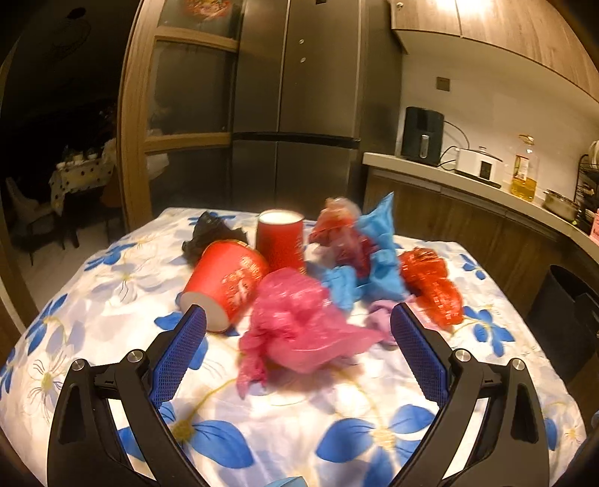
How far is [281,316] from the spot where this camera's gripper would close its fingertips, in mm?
32

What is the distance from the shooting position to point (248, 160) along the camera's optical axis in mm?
1125

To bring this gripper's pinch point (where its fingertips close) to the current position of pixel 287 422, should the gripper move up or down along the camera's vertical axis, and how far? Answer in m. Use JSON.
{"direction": "down", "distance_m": 0.093}

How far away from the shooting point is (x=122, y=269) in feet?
0.847

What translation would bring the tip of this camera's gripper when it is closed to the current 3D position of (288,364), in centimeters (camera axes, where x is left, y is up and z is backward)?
(0.6, -4.9, -1.6)

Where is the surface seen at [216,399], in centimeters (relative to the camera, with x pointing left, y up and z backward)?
(6.1, -11.5, -13.7)

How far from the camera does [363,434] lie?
0.407ft

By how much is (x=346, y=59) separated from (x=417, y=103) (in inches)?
28.08

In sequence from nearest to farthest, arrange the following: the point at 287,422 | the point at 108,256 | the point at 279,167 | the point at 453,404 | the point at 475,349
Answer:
the point at 453,404, the point at 287,422, the point at 475,349, the point at 108,256, the point at 279,167

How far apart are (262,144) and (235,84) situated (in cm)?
43.7

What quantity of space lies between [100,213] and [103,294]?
6.795ft

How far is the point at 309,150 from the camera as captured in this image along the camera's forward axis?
898 millimetres

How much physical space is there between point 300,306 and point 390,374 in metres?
0.111

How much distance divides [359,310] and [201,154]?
1.222 meters

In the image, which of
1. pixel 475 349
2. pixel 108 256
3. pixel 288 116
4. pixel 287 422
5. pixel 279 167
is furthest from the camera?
pixel 279 167

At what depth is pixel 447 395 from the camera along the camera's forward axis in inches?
1.99

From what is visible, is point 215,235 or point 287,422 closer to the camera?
point 287,422

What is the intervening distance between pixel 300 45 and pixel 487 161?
98.7cm

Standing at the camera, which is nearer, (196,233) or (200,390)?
(200,390)

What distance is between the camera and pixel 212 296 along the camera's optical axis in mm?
181

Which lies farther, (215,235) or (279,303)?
(215,235)

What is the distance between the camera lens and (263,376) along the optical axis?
0.162m

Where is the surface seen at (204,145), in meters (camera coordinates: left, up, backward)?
(0.500, 0.532, -1.085)

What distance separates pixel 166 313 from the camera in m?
0.207

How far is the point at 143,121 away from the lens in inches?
30.03

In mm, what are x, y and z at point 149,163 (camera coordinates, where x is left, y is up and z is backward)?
(712, 389, -893)

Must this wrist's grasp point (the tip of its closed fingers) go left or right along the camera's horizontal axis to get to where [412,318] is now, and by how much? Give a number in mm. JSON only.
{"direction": "right", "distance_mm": 51}
